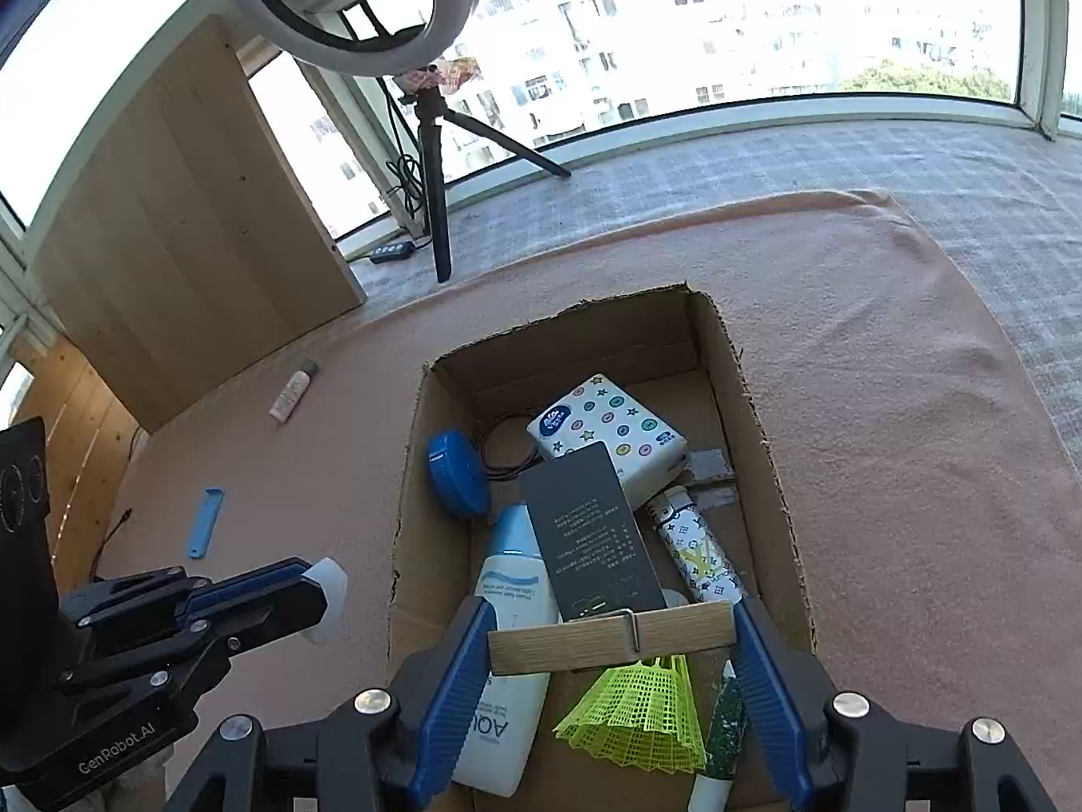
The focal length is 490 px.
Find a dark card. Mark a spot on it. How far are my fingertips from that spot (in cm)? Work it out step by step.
Where the fingertips would meet: pixel (614, 616), depth: about 12.9 cm
Dark card: pixel (588, 540), depth: about 22.1 cm
Ahead = object depth - fingertip depth = 22.1 - 12.9 = 9.2 cm
Right of the fingertips: about -1.1 cm
Down from the fingertips: about -0.9 cm
Distance = sqrt(ahead^2 + right^2 + down^2) = sqrt(9.2^2 + (-1.1)^2 + (-0.9)^2) = 9.3 cm
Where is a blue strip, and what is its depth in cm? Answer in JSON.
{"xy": [206, 525], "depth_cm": 37.5}
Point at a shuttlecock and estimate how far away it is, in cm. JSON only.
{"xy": [639, 715], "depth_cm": 16.3}
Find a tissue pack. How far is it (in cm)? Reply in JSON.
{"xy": [603, 427], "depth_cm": 24.6}
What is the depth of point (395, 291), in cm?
45.8
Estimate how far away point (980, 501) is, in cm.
20.7
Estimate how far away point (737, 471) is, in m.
0.24
